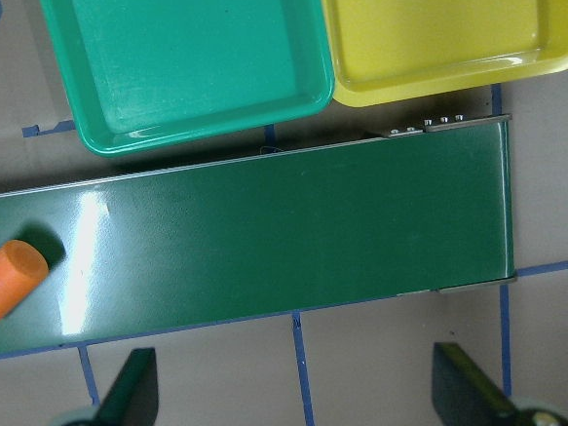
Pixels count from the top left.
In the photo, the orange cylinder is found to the left of the gripper.
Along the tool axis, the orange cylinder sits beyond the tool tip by 0.231 m.
